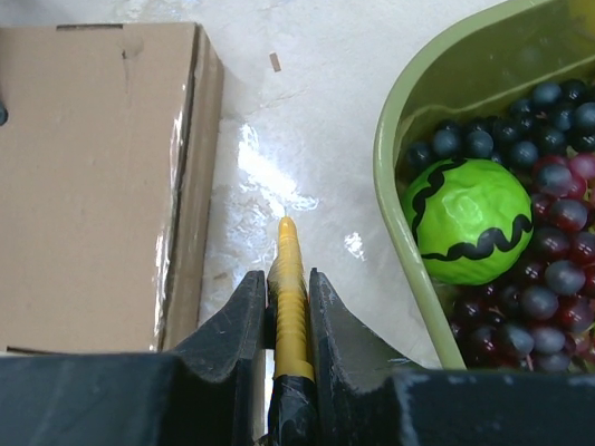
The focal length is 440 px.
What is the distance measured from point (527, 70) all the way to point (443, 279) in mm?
142

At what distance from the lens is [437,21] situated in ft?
1.248

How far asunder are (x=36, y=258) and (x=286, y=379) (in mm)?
305

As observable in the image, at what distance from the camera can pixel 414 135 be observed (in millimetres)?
280

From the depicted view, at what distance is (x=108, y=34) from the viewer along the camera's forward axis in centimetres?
34.7

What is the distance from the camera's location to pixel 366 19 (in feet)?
1.275

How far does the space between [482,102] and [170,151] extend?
0.225m

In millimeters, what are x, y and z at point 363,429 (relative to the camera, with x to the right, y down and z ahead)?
(7, 23, 48)

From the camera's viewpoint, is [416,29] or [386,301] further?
[416,29]

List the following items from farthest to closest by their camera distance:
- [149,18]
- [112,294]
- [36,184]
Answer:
[149,18]
[36,184]
[112,294]

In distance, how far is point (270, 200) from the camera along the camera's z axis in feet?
1.236

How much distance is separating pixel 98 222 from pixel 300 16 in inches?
9.87

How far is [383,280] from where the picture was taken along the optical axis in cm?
35.6

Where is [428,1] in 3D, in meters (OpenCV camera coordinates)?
(0.114, -0.193, 0.384)

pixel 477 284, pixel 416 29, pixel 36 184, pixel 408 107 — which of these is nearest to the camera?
pixel 408 107

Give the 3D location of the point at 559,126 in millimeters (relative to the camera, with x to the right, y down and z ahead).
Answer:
(172, -63, 287)

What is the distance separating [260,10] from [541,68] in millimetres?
245

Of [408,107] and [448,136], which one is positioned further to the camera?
[448,136]

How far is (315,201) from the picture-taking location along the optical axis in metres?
0.372

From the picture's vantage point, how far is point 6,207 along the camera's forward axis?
338 mm

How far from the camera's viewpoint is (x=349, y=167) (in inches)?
14.65

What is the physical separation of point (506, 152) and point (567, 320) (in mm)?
110
